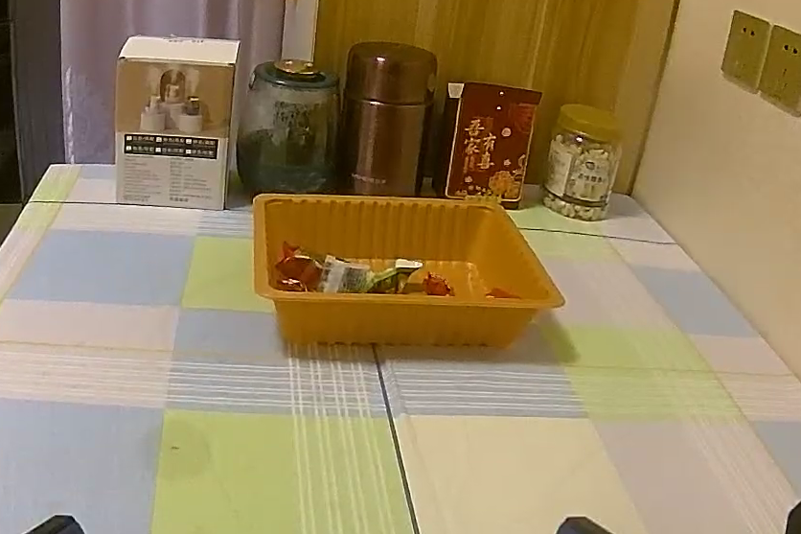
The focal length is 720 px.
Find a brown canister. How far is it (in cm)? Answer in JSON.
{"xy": [390, 81], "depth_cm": 79.9}
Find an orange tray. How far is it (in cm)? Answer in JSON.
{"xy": [470, 242], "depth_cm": 77.2}
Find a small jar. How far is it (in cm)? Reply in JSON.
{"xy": [587, 138], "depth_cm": 86.1}
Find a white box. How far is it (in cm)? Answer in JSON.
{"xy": [172, 81], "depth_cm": 74.2}
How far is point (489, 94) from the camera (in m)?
0.816
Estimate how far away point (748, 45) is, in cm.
70.6
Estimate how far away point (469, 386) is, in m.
0.603
